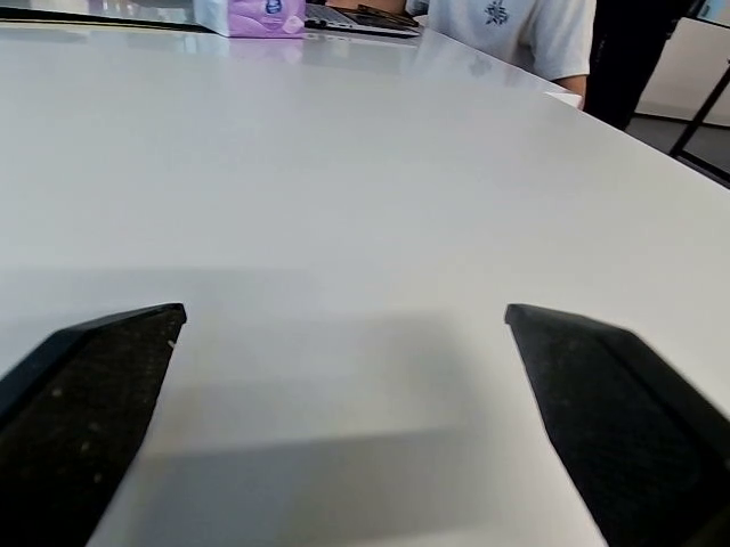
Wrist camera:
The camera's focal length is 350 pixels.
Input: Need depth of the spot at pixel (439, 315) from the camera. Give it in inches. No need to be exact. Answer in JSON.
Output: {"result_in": 5}
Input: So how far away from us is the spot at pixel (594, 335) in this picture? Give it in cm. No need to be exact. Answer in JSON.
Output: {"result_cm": 7}
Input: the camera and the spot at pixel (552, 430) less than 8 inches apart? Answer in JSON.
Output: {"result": true}
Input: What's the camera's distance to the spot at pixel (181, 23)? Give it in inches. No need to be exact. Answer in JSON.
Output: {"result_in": 17}
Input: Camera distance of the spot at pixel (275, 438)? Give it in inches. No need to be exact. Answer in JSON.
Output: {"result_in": 4}
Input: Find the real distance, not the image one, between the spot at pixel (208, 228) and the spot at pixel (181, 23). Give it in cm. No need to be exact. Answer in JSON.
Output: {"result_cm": 44}
